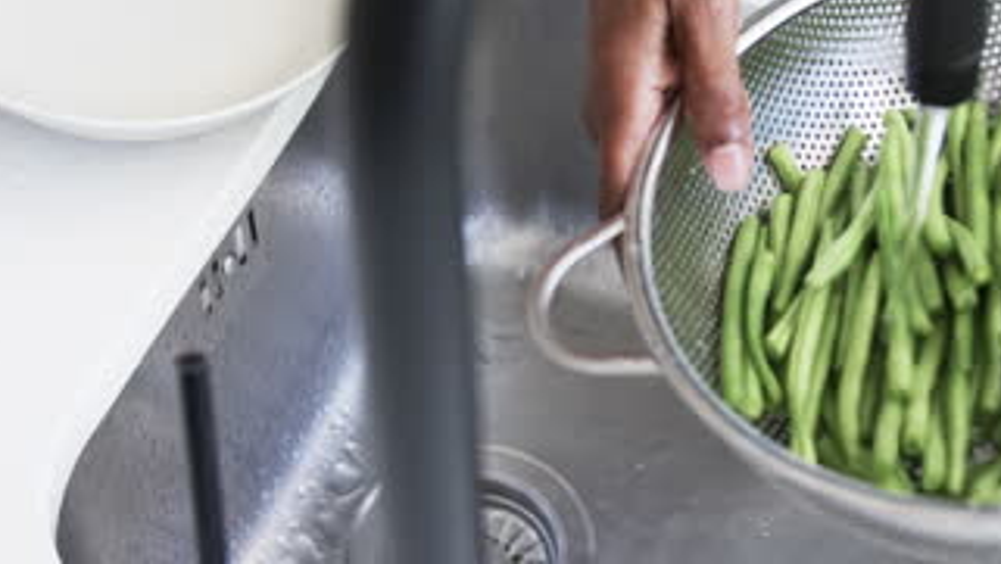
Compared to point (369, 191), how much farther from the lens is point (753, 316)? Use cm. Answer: 43.2 centimetres
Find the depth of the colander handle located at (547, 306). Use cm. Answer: 93.2 centimetres
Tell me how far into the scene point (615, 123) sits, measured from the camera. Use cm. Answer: 104.2 centimetres
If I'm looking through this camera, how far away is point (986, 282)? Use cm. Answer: 102.3 centimetres
